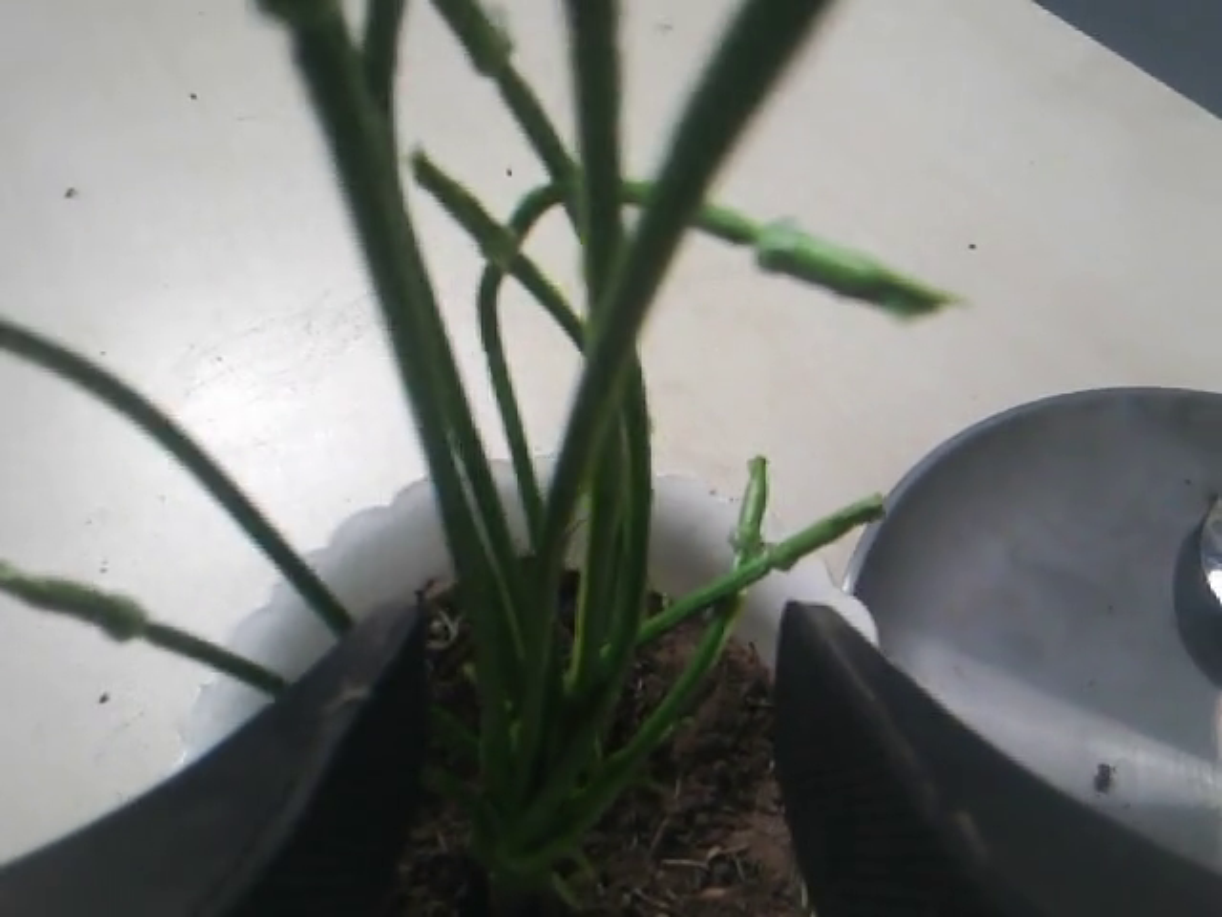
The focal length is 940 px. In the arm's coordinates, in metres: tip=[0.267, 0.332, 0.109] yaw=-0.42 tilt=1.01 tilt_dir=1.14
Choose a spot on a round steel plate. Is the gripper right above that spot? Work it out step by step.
Round steel plate: pixel (1051, 554)
Spot straight below the gripper: (590, 831)
Offset right in the image ≈ 0.137 m
Offset up in the image ≈ 0.092 m
Image right, in the arm's axes = (cos(yaw), sin(yaw)) = (cos(-0.42), sin(-0.42)) = (0.913, -0.408)
Image up, in the arm's axes = (-sin(yaw), cos(yaw)) = (0.408, 0.913)
Move = offset right × image right + offset up × image up = 0.137 × (0.913, -0.408) + 0.092 × (0.408, 0.913) = (0.163, 0.028) m
New position = tip + move = (0.267, 0.332) + (0.163, 0.028) = (0.430, 0.360) m
Distance to move = √(0.163² + 0.028²) = 0.165 m
Lined up (within 0.02 m)? 0.165 ≥ 0.02, so no
